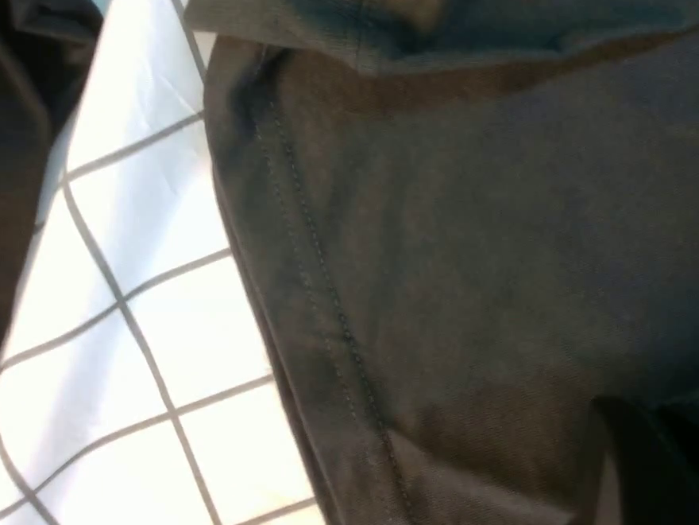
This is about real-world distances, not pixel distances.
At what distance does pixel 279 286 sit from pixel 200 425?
49 mm

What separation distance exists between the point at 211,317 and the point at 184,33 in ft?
0.260

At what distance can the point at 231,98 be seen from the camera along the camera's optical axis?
19.7cm

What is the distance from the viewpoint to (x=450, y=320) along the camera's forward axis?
0.203 m

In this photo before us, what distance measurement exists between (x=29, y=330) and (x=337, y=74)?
4.31 inches

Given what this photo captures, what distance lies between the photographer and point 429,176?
19.8 cm

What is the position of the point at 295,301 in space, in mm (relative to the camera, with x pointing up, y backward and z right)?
(-11, -208, -15)

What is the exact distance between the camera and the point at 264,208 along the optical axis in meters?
0.204

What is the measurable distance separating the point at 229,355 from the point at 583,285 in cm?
10.4

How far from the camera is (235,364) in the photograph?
0.214 m

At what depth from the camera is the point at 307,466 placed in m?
0.214

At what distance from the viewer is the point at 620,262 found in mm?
194

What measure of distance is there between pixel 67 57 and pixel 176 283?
0.067 meters

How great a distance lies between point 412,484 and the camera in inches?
8.29

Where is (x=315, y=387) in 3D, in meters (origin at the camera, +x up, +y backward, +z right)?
(-0.037, -0.211, -0.010)

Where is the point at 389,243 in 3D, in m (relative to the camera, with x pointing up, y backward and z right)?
(0.006, -0.202, 0.011)

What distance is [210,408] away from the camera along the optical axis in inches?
8.53

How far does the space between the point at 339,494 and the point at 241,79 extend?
0.401 ft
